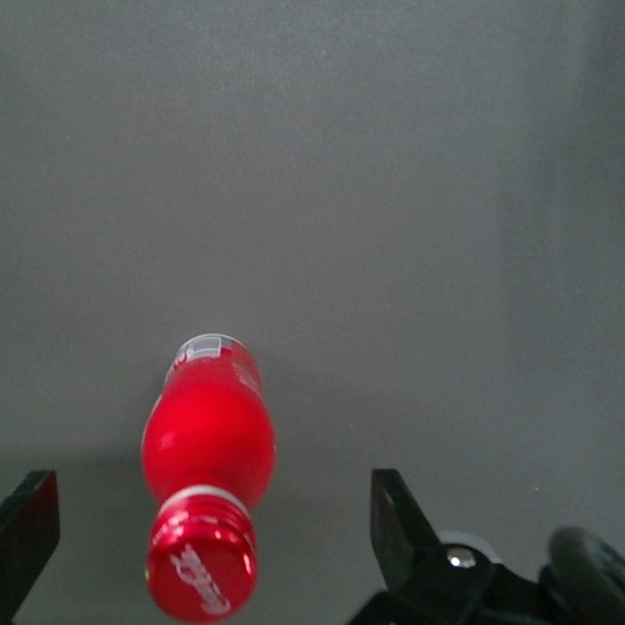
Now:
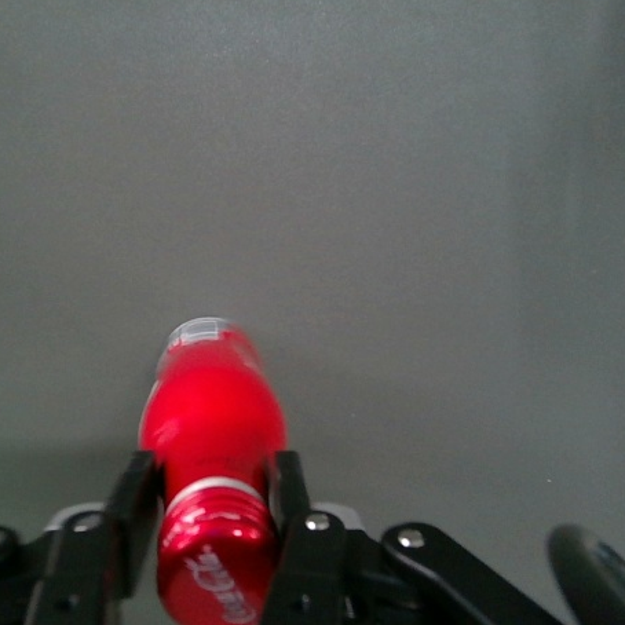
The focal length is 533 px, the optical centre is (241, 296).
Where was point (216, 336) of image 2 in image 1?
[218, 353]
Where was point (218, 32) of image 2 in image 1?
[225, 68]
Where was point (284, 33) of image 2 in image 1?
[287, 69]
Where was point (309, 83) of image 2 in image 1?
[310, 115]
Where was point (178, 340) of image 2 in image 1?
[183, 356]
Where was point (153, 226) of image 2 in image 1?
[163, 248]
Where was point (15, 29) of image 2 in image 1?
[36, 65]
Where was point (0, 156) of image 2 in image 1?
[21, 182]
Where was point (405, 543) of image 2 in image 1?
on the gripper
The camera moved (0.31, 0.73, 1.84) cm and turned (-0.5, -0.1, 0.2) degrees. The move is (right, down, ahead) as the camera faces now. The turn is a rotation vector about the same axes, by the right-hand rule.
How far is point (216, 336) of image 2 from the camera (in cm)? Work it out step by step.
In image 1: (218, 353)
Lens distortion: small
Corrected for the turn = (218, 353) rotated by (0.5, 0.1, -0.2) degrees = (219, 348)
Parallax in y = 348 − 336 = 12 px
Pixels from centre = 348 − 296 = 52 px
Depth = (focal length × move down − pixels from centre × move ahead) / parallax = (533 × 0.73 − 52 × 1.84) / 12 = (389.09 − 95.68) / 12 = 293.41 / 12 = 24.5 cm
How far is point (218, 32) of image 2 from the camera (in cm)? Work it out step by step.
In image 1: (225, 68)
Lens distortion: small
Corrected for the turn = (225, 68) rotated by (0.5, 0.1, -0.2) degrees = (225, 63)
Parallax in y = 63 − 32 = 31 px
Pixels from centre = 63 − 296 = -233 px
Depth = (focal length × move down − pixels from centre × move ahead) / parallax = (533 × 0.73 − (-233) × 1.84) / 31 = (389.09 − (-428.72)) / 31 = 817.81 / 31 = 26.4 cm
